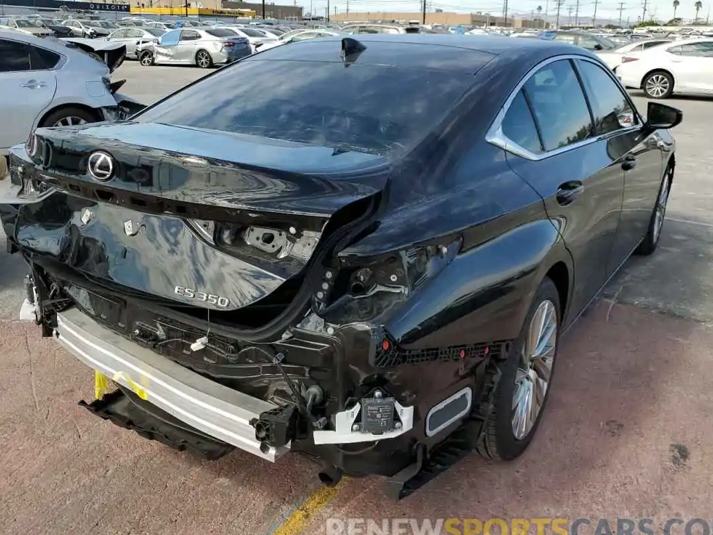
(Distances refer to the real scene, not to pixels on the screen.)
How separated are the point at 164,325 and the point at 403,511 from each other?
3.82 feet

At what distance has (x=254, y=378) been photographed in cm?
228

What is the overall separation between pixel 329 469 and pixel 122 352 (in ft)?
2.92

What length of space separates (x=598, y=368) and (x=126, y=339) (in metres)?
2.54

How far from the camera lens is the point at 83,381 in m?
3.54

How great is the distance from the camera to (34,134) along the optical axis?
2770 mm

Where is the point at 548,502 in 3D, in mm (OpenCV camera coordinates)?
(759, 928, 2762)

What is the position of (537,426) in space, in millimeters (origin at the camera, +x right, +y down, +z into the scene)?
(828, 726, 3189)

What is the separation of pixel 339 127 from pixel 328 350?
1.14m

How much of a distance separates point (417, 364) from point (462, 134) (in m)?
1.01

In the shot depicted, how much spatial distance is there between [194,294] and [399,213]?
0.72 metres

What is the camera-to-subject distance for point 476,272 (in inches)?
92.0

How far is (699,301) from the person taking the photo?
4832 mm

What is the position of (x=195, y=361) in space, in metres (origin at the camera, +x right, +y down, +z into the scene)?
(-0.56, 0.33, 2.39)

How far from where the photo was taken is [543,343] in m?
3.04

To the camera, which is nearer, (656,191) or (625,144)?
(625,144)

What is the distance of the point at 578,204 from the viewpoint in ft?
10.5

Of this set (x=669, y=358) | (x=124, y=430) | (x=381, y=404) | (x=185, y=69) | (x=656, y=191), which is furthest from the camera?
(x=185, y=69)

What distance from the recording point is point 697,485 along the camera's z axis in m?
2.89

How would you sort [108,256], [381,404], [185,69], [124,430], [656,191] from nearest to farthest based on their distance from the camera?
1. [381,404]
2. [108,256]
3. [124,430]
4. [656,191]
5. [185,69]

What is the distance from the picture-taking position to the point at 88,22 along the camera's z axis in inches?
1672

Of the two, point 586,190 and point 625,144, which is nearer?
point 586,190

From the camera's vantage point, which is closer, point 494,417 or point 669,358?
point 494,417
